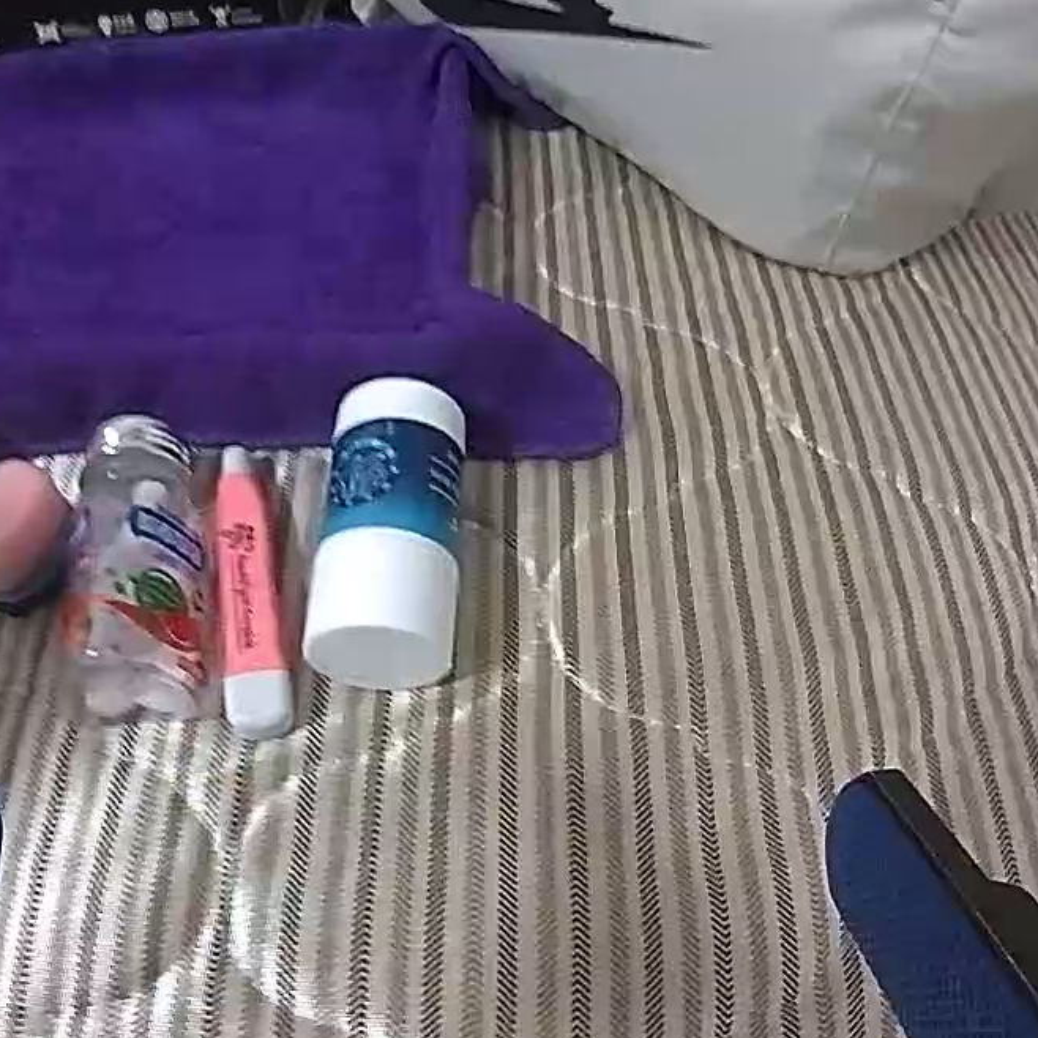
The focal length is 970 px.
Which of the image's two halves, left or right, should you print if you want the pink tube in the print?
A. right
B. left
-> B. left
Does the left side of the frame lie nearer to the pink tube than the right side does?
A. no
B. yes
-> B. yes
